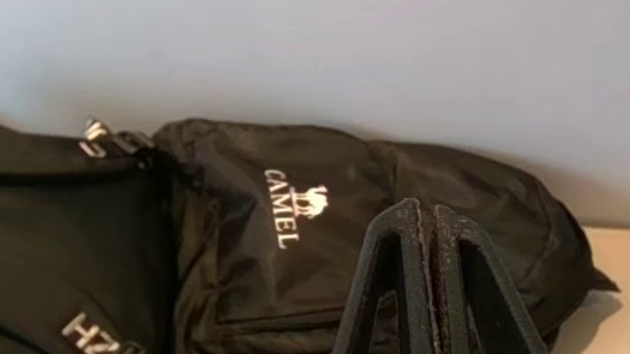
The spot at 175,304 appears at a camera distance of 706 mm.
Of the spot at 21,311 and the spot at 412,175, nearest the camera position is the spot at 21,311.
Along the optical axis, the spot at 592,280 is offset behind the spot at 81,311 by 125 mm.
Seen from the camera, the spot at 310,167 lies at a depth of 737 mm.
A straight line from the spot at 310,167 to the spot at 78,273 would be 235 mm long.
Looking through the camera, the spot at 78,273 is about 606 mm away.
